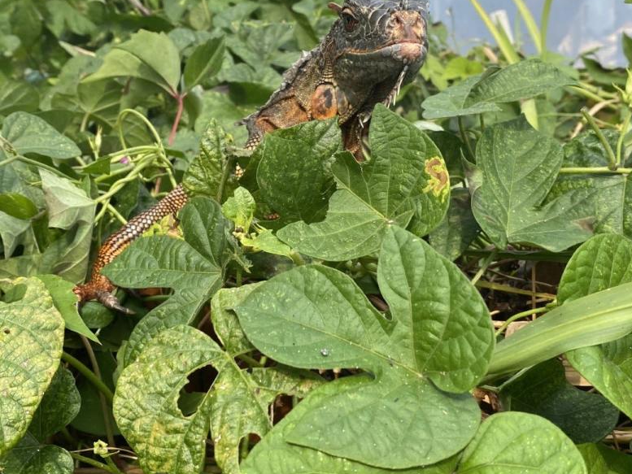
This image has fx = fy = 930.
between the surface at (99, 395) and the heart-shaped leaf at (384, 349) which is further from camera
The surface at (99, 395)

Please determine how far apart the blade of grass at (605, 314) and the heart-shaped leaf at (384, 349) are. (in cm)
11.1 cm

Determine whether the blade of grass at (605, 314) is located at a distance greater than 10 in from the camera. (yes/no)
Yes

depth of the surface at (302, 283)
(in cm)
47.0 cm

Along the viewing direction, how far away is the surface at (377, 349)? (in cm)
46.3 cm

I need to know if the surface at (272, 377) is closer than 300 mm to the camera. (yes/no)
No

